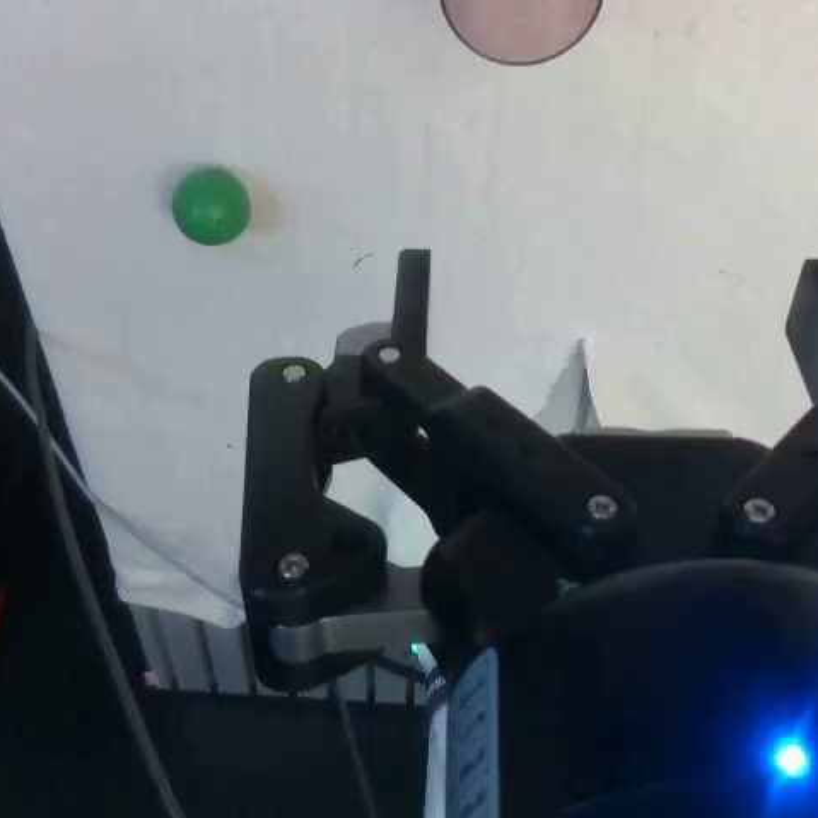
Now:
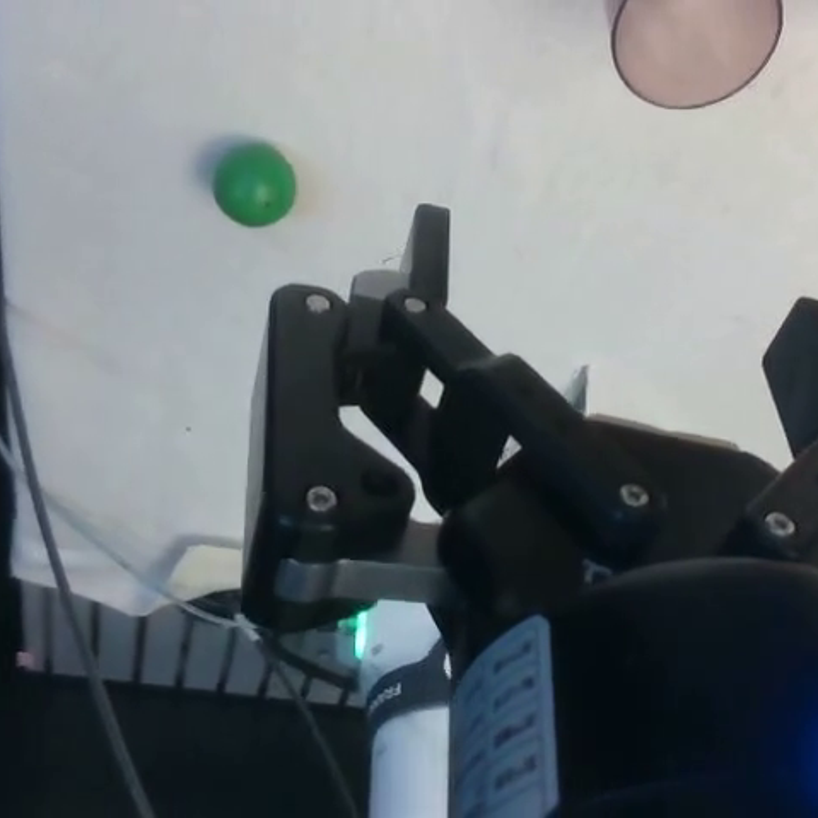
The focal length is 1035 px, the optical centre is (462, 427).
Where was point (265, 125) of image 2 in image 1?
[214, 151]
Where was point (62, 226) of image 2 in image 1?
[70, 271]
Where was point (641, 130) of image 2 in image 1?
[564, 96]
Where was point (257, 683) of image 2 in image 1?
[364, 689]
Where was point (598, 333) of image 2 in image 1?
[584, 306]
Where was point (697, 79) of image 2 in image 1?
[538, 32]
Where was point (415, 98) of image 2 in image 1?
[340, 102]
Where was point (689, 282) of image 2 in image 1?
[661, 241]
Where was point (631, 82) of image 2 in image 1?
[475, 47]
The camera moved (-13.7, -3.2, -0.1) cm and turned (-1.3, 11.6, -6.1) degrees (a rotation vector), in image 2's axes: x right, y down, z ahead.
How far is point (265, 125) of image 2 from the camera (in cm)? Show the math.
Same point in image 1: (214, 151)
Lens distortion: small
Without the rotation = (214, 151) rotated by (1.3, -11.6, 6.1) degrees = (11, 67)
Parallax in x = 11 − 265 = -254 px
Pixels from centre = 11 − 462 = -451 px
Depth = (focal length × move right − pixels from centre × move ahead) ÷ parallax = (1035 × (-13.7) − (-451) × (-0.1)) ÷ (-254) = (-14179.5 − 45.1) ÷ (-254) = -14224.6 ÷ (-254) = 56.0 cm
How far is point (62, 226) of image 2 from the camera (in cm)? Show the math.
Same point in image 1: (70, 271)
Lens distortion: small
Without the rotation = (70, 271) rotated by (1.3, -11.6, 6.1) degrees = (-172, 172)
Parallax in x = -172 − 62 = -234 px
Pixels from centre = -172 − 462 = -634 px
Depth = (focal length × move right − pixels from centre × move ahead) ÷ parallax = (1035 × (-13.7) − (-634) × (-0.1)) ÷ (-234) = (-14179.5 − 63.4) ÷ (-234) = -14242.9 ÷ (-234) = 60.9 cm
